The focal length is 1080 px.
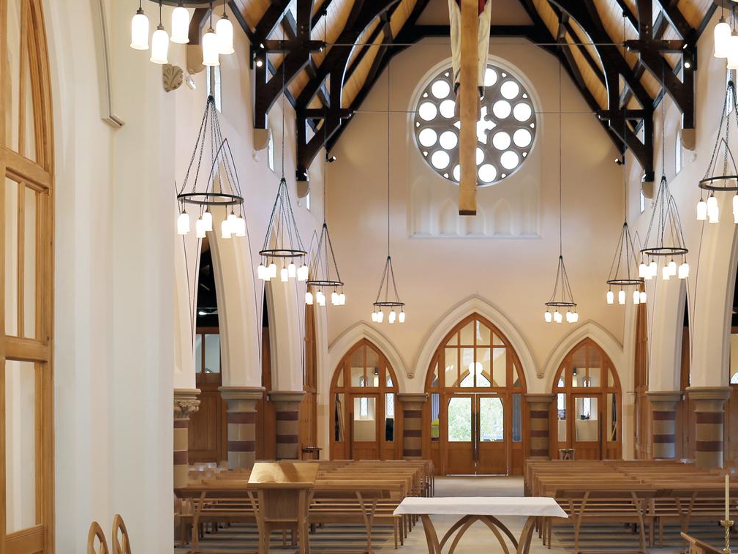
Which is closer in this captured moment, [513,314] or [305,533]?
[305,533]

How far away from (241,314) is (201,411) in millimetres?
4972

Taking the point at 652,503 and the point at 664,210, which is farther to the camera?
the point at 664,210

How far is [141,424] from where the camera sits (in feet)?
23.4

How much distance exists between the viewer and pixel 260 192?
16.0m

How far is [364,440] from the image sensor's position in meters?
20.8

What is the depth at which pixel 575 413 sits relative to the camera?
67.1 feet

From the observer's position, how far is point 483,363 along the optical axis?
815 inches

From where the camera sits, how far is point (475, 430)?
20.8 meters

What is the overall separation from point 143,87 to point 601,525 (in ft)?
25.2

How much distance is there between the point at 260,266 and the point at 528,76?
873 cm

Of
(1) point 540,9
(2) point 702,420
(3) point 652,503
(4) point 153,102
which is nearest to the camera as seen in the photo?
(4) point 153,102

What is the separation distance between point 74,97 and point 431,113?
1421 centimetres

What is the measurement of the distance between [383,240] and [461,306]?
76.4 inches

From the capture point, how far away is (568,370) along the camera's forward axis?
20.4 meters

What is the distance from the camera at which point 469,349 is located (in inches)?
817

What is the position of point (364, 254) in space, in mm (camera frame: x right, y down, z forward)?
(-71, -427, 20692)

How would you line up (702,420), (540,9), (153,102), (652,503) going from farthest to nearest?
(540,9) > (702,420) > (652,503) > (153,102)

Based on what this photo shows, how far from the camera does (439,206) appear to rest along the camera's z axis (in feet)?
67.9

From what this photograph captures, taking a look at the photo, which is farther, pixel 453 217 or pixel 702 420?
pixel 453 217

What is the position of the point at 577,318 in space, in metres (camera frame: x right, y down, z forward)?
(3.46, 0.69, 17.66)

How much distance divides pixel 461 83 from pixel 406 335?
1161 centimetres

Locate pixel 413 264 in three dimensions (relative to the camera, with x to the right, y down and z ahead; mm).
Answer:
(860, -234, 20602)
